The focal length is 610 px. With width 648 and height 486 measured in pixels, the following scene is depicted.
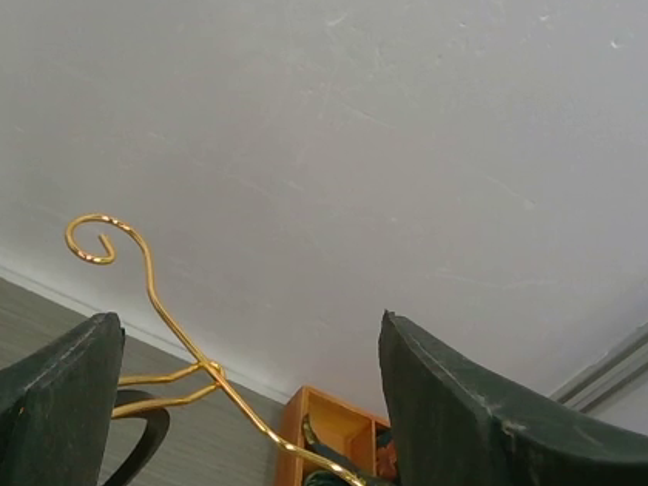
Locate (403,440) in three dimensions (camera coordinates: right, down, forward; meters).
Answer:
(0.016, 0.041, 0.127)

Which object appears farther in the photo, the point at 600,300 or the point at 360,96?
the point at 600,300

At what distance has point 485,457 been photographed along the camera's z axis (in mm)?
84

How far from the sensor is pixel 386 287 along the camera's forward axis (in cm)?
61.4

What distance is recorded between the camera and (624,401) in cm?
63.7

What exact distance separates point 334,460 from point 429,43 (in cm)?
37.9

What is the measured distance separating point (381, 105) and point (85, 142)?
26.6cm

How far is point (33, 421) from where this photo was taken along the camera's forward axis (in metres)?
0.088

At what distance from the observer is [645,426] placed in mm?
603

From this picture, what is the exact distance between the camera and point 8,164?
0.548 m

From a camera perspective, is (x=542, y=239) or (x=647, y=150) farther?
(x=542, y=239)

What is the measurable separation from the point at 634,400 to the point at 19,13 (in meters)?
0.669

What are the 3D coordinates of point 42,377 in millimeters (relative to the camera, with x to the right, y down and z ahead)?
(-47, 22, 96)

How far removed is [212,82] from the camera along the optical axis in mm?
501

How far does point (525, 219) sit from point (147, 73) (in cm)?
35.5

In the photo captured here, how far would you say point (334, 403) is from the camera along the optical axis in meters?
0.652

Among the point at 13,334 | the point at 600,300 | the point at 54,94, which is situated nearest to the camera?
the point at 54,94

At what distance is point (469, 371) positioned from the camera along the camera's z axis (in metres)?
0.107

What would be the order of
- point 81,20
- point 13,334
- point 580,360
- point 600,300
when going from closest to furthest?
1. point 81,20
2. point 13,334
3. point 600,300
4. point 580,360

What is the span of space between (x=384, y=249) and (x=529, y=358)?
8.20 inches

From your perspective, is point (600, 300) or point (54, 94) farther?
point (600, 300)

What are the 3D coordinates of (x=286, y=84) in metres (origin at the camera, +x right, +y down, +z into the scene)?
(-0.032, -0.131, 0.500)

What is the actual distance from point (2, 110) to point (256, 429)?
40.0 centimetres
